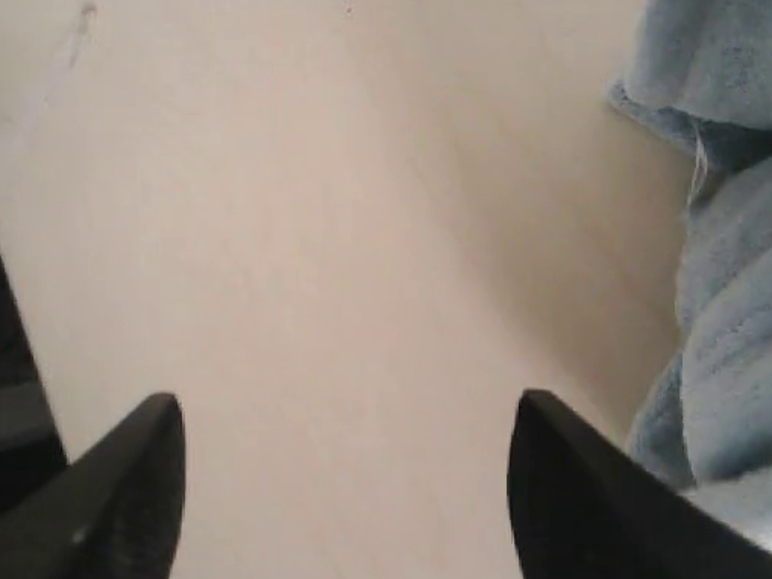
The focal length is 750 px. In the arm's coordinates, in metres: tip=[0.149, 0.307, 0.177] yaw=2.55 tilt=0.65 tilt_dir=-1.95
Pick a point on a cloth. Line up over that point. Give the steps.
Cloth: at (734, 71)
Going straight down, the gripper lands at: (412, 456)
Offset right in the picture ≈ 0.109 m
Offset up in the picture ≈ 0.123 m
Picture right, in the arm's axes = (cos(yaw), sin(yaw)) = (cos(2.55), sin(2.55)) = (-0.830, 0.558)
Picture up, in the arm's axes = (-sin(yaw), cos(yaw)) = (-0.558, -0.830)
Move = offset right × picture right + offset up × picture up = 0.109 × (-0.830, 0.558) + 0.123 × (-0.558, -0.830) = (-0.159, -0.041) m
New position = tip + move = (0.149, 0.307) + (-0.159, -0.041) = (-0.010, 0.266) m
Distance to move = √((-0.159)² + (-0.041)²) = 0.164 m
Lined up to begin with (within 0.02 m)? 0.164 ≥ 0.02, so no
